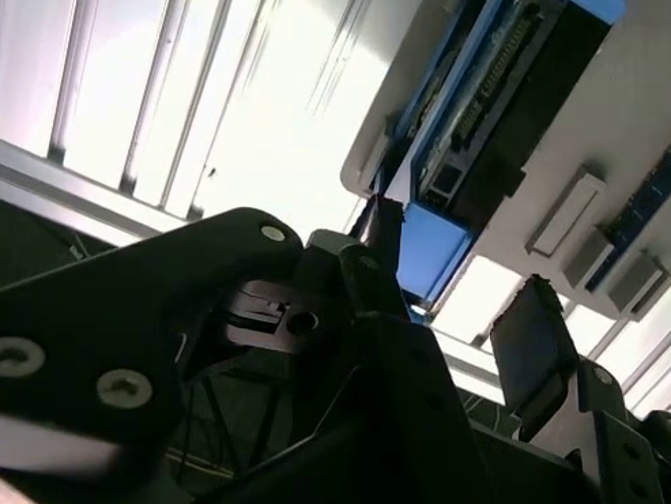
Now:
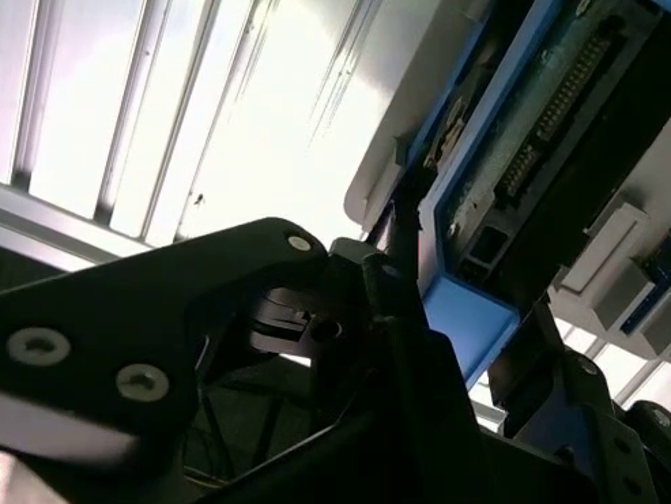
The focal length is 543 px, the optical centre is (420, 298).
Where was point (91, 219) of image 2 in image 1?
[117, 190]
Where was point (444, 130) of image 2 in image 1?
[424, 105]
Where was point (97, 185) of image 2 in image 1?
[123, 159]
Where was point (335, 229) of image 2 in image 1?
[333, 201]
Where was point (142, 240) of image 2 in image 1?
[161, 208]
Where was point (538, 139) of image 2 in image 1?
[482, 96]
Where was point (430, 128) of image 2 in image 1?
[414, 106]
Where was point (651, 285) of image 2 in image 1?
[610, 247]
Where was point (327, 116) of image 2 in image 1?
[325, 97]
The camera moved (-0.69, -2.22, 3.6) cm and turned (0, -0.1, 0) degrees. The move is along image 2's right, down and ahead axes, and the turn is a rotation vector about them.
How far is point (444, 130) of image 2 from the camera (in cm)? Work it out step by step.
Match in image 1: (424, 105)
Lens distortion: small
Without the rotation = (424, 105) rotated by (0, 0.1, 0) degrees = (425, 105)
Shift in y = 105 − 130 = -25 px
Pixels from centre = 105 − 298 = -193 px
Depth = (focal length × move down − pixels from centre × move ahead) / shift = (543 × (-2.22) − (-193) × 3.6) / (-25) = (-1205.46 − (-694.8)) / (-25) = -510.66 / (-25) = 20.4 cm
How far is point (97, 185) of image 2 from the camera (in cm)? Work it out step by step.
Match in image 1: (123, 159)
Lens distortion: small
Without the rotation = (123, 159) rotated by (0, 0.1, 0) degrees = (124, 159)
Shift in x = 124 − 97 = 27 px
Pixels from centre = 124 − 420 = -296 px
Depth = (focal length × move right − pixels from centre × move ahead) / shift = (543 × (-0.69) − (-296) × 3.6) / 27 = (-374.67 − (-1065.6)) / 27 = 690.93 / 27 = 25.6 cm
